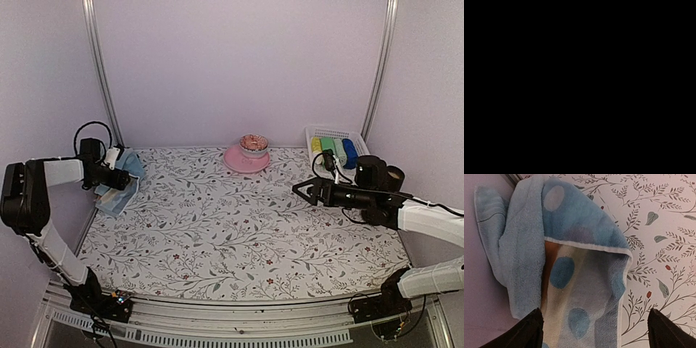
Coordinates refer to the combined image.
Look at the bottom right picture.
Relative to the hand, does the plain towel at (518, 253) fall on the left or right?
left
how far ahead of the gripper tips is the spotted towel at (576, 232) along its axis
No need to be exact.
0.11 meters
Would the gripper still be short of the plain towel at (518, 253) after advancing 0.2 meters in the direction it points?
nope
Does reaching the spotted towel at (576, 232) mean moving the hand left or right?
left
